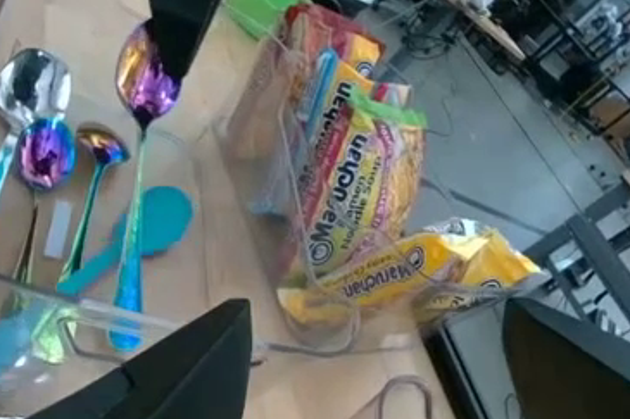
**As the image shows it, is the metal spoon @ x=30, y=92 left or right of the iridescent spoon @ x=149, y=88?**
left

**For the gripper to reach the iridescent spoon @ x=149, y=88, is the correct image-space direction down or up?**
up

